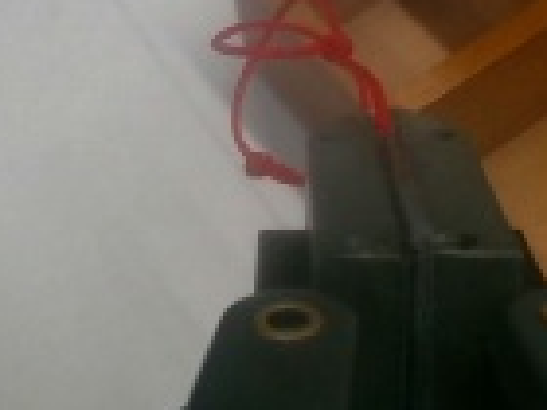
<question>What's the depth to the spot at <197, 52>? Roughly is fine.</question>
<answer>27 cm</answer>
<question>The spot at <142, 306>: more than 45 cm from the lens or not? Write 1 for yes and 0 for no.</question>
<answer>0</answer>
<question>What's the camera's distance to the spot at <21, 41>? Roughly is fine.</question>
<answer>28 cm</answer>
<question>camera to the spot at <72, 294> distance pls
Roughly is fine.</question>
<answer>23 cm</answer>
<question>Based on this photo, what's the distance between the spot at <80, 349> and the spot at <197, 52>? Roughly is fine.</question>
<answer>10 cm</answer>
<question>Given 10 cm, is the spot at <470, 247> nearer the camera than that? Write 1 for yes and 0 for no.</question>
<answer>1</answer>
